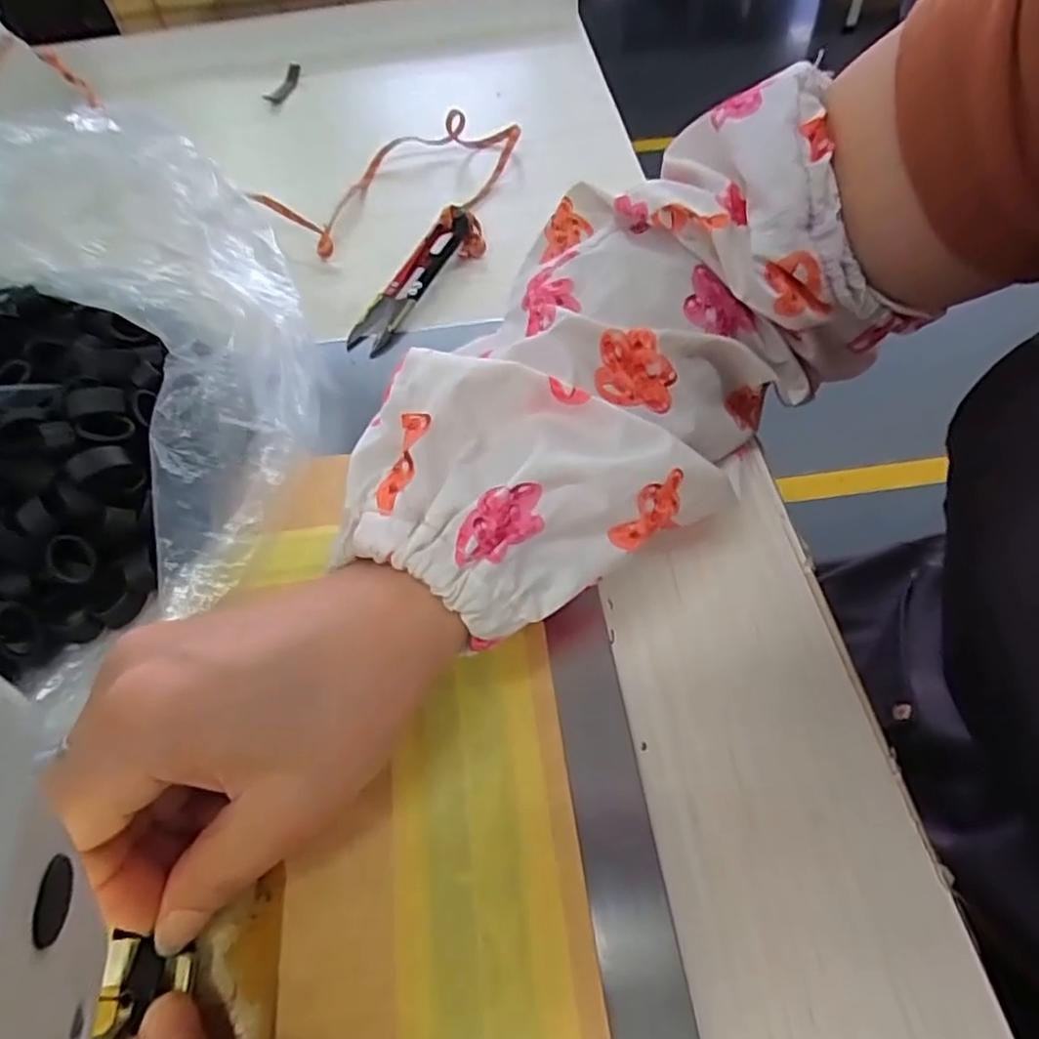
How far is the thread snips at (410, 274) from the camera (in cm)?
34.1
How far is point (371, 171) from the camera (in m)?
0.379
